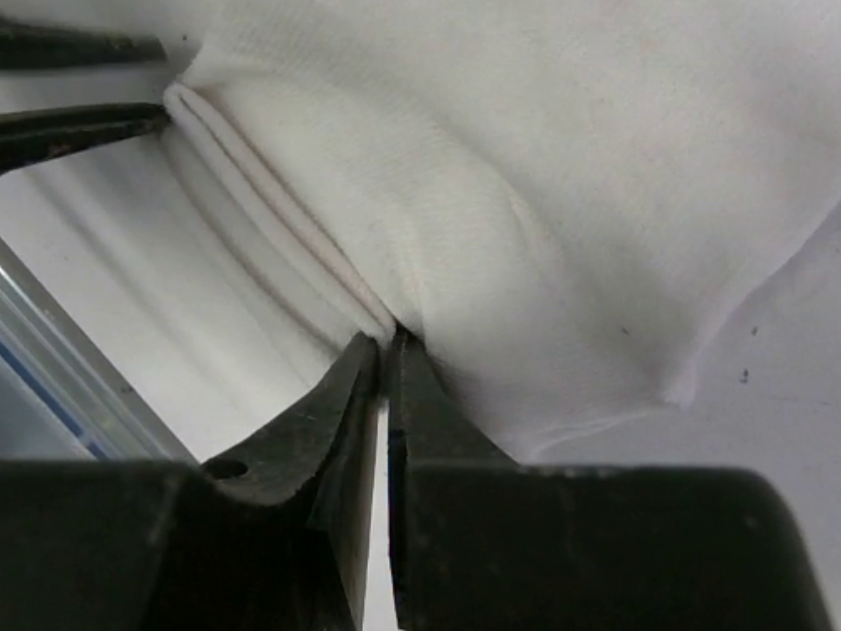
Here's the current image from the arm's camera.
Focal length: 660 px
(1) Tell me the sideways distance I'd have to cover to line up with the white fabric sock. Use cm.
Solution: Best guess: 2.6cm to the right.
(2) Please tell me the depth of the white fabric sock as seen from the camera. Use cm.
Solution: 10.3cm.
